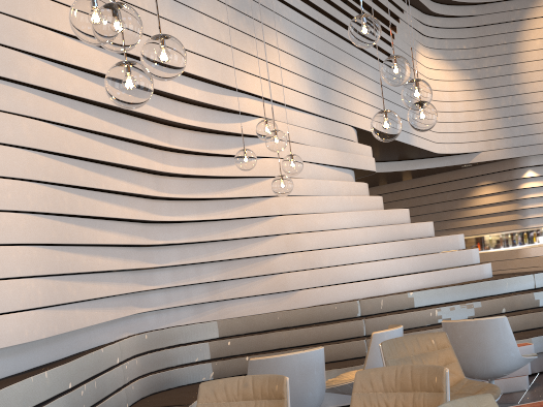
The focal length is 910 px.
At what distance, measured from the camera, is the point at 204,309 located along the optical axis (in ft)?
27.3

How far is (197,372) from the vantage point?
8.10m

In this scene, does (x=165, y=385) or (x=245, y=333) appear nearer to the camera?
(x=165, y=385)

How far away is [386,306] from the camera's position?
8.89m

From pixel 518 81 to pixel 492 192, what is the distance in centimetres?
209

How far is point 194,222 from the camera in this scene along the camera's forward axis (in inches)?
316

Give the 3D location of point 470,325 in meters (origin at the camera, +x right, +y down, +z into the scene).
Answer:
(1.48, 0.91, 6.67)

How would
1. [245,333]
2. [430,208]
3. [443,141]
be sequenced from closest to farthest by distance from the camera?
[245,333] → [443,141] → [430,208]

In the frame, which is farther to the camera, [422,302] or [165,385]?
[422,302]

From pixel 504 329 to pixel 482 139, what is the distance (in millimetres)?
9674

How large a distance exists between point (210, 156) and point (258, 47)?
128cm

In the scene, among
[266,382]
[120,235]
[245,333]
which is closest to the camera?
[266,382]

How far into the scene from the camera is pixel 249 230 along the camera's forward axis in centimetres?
840

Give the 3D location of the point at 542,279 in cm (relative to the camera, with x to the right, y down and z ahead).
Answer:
(297, 82, 974)

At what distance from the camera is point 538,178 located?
53.0 ft

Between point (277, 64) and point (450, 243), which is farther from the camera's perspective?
point (450, 243)

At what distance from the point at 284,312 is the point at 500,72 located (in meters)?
8.94

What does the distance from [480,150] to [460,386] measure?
34.6 ft

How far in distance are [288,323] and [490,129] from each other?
864 cm

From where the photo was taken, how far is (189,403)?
6.95 metres

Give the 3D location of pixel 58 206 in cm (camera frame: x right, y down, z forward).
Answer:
(-127, 2, 562)

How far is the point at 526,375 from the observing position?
765cm

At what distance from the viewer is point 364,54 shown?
470 inches
